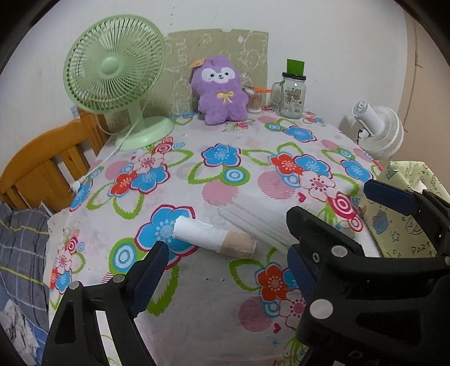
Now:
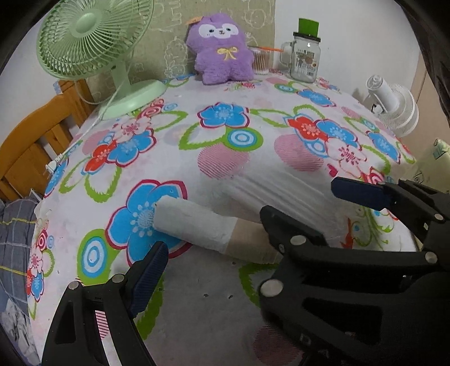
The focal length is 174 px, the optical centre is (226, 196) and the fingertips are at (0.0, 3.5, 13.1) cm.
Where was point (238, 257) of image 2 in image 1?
[229, 255]
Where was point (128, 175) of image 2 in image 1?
[150, 200]
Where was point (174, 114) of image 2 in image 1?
[182, 153]
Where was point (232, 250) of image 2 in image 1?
[225, 250]
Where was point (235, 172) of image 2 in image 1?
[228, 201]
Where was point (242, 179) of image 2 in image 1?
[232, 206]
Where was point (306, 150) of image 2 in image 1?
[282, 183]
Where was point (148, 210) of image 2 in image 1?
[168, 225]
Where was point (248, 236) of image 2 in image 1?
[237, 241]
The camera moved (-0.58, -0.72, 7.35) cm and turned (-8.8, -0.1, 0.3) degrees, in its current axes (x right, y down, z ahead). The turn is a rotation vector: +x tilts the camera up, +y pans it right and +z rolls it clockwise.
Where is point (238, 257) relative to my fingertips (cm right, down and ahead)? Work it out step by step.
Match in image 1: (229, 255)
Lens distortion: small
Without the rotation = (229, 255) rotated by (8.8, 0.1, -0.3) degrees = (229, 226)
Disparity in y = 226 − 257 = -31 px
Pixels from centre = 226 − 196 = 30 px
Depth = (focal length × move down − pixels from centre × move ahead) ÷ disparity = (174 × (-0.72) − 30 × 7.35) ÷ (-31) = (-125.28 − 220.5) ÷ (-31) = -345.78 ÷ (-31) = 11.2 cm
Right of the camera = (x − centre x) × depth ÷ focal length = (238 − 226) × 11.2 ÷ 174 = 0.8 cm
Down from the camera = (y − centre y) × depth ÷ focal length = (257 − 196) × 11.2 ÷ 174 = 3.9 cm
Offset = (right, down, depth) − fingertips = (0.8, 3.9, 11.2) − (0.0, 3.5, 13.1) = (0.8, 0.4, -1.9) cm
Is that point where the fingertips would close? yes
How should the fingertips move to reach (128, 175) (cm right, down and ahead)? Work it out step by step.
Match in image 1: (150, 200)
Lens distortion: too large to triangulate
Depth by eye ≈ 17.1 cm
Right of the camera ≈ -11.0 cm
Down from the camera ≈ -2.4 cm
Offset = (right, down, depth) − fingertips = (-11.0, -2.4, 17.1) − (0.0, 3.5, 13.1) = (-11.0, -5.9, 4.0) cm
Is that point where the fingertips would close? no
